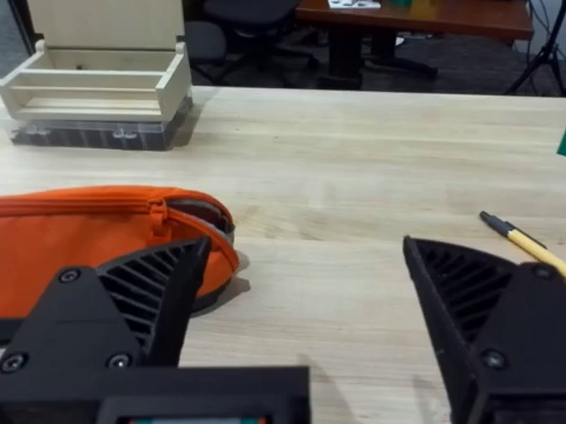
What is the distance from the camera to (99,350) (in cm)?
11.6

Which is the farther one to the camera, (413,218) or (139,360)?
(413,218)

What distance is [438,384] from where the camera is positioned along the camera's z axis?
294 mm

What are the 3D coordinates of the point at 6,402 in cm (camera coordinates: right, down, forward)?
(-6.4, 4.4, 10.3)

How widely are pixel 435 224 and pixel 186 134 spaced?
12.55 inches

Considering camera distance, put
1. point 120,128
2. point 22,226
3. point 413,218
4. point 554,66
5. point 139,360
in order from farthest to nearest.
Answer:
point 554,66
point 120,128
point 413,218
point 22,226
point 139,360

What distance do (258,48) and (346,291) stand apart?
8.800 feet

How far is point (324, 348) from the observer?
1.044 ft

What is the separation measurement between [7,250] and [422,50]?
3.250m

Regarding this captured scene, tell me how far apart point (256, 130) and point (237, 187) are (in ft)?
0.394

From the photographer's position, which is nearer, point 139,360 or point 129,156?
point 139,360

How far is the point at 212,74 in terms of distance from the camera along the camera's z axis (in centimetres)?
263.5

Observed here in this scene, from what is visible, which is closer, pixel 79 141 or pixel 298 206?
pixel 298 206

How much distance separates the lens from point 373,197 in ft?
1.468

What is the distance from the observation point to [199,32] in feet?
6.779

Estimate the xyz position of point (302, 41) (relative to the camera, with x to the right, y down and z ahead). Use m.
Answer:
(0.142, -1.237, 3.104)

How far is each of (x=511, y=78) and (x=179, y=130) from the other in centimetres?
278.4

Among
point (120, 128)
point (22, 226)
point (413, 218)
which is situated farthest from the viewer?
point (120, 128)

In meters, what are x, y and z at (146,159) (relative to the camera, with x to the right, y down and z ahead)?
(-0.157, -0.061, 0.506)

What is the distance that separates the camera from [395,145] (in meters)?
0.521

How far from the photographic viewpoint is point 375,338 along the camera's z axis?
0.322 m

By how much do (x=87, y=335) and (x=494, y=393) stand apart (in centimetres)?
10.5

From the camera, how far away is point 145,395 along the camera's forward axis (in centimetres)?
9.9
